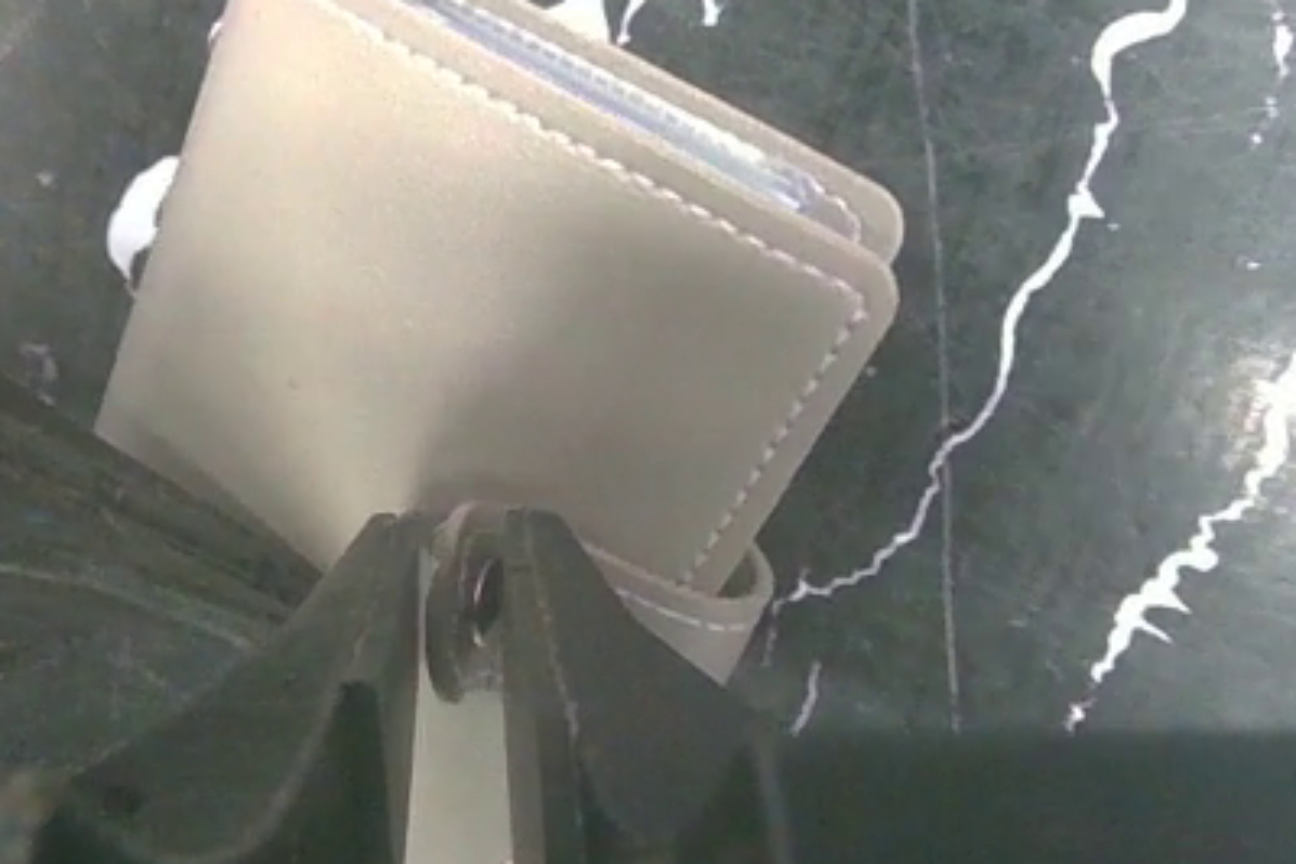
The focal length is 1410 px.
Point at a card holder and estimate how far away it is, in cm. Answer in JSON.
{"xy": [518, 284], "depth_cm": 14.3}
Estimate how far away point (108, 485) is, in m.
0.141
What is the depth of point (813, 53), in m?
0.146
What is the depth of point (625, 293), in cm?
13.9
